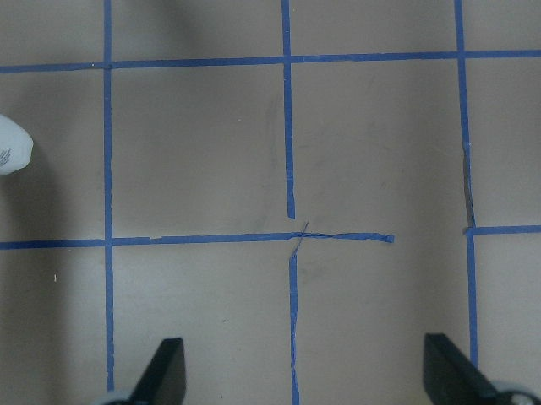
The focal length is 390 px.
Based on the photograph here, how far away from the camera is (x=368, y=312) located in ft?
1.697

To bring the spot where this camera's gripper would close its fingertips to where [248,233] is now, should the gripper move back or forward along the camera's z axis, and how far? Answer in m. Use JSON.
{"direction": "forward", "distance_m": 0.360}

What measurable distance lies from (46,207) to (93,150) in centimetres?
9.7

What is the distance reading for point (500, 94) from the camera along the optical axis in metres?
0.526

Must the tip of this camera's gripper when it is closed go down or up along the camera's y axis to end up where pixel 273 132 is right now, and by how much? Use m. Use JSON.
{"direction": "up", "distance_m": 0.153}

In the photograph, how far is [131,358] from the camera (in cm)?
51.5

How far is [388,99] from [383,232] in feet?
0.584

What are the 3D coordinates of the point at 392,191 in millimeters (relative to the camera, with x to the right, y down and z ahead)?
(161, -16, 522)

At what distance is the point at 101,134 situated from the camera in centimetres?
52.5

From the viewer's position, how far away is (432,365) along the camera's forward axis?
13.8 centimetres

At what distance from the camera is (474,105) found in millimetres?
526

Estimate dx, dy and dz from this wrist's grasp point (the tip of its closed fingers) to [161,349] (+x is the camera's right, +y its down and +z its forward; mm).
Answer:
(-50, -8, -26)

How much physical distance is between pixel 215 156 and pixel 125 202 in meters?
0.134

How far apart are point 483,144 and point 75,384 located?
0.628 m

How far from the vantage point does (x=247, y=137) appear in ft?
1.722

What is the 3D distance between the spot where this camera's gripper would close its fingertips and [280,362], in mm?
385

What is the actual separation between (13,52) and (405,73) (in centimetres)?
53.1

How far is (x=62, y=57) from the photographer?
1.732ft

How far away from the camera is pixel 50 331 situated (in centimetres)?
51.6

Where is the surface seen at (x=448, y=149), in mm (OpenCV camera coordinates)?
(236, -73, 524)

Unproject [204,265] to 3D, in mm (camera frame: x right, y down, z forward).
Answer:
(-89, 81, 519)

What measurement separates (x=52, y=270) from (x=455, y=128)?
56.8 centimetres
